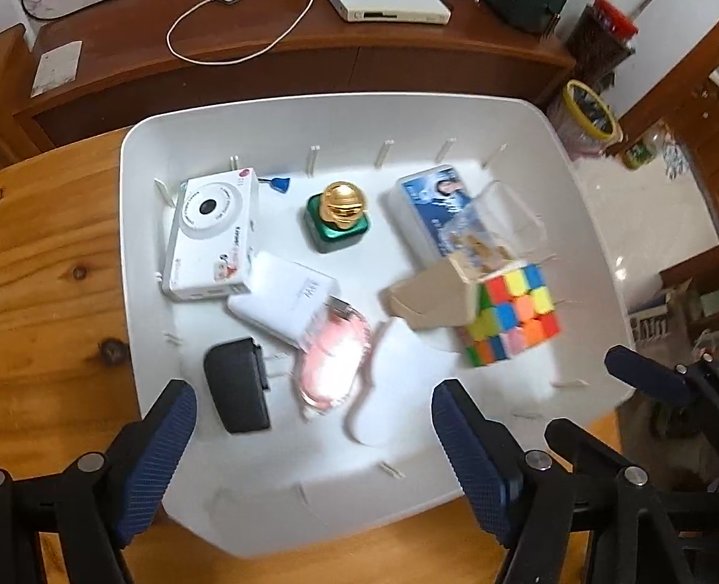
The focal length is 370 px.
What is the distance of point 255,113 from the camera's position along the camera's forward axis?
0.199m

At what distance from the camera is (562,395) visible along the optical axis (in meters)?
0.270

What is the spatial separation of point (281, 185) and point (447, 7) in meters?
1.050

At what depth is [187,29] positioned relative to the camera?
63.4cm

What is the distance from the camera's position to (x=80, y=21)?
58.3 cm

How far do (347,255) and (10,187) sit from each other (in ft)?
1.015

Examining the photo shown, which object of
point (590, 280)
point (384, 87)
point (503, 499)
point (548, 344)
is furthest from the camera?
point (384, 87)

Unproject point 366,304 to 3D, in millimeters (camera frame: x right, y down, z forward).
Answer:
(5, 9, 263)

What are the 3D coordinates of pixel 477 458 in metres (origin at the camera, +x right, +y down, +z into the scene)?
(0.031, 0.042, 0.085)

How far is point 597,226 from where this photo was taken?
0.771 feet

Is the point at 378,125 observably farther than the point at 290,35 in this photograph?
No

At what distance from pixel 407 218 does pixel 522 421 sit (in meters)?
0.174

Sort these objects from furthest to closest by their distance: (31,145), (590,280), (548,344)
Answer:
(31,145) → (548,344) → (590,280)

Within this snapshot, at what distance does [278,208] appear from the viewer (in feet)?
0.869

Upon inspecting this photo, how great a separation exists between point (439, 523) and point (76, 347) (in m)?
0.293

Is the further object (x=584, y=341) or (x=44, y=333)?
(x=584, y=341)

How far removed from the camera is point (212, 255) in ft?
0.675

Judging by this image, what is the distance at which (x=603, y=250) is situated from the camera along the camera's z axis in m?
0.232

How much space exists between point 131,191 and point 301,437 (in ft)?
0.600

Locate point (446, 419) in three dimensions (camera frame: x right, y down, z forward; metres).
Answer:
(0.027, 0.038, 0.106)

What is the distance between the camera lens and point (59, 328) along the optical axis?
202 millimetres

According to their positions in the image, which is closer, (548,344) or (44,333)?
(44,333)

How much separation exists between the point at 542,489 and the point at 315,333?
0.171 meters
